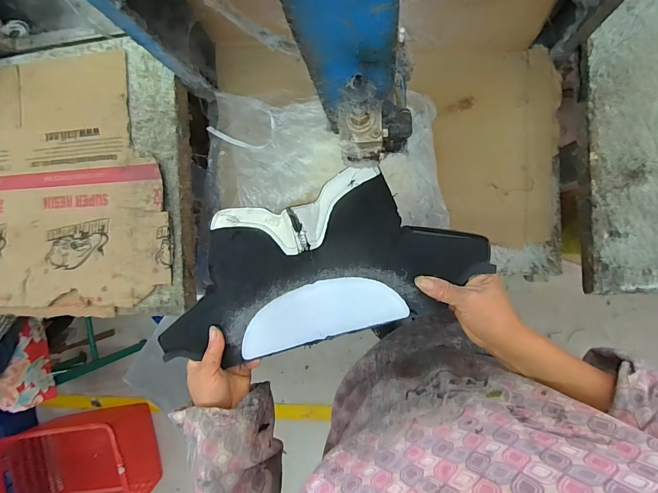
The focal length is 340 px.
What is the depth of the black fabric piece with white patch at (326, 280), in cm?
39.4
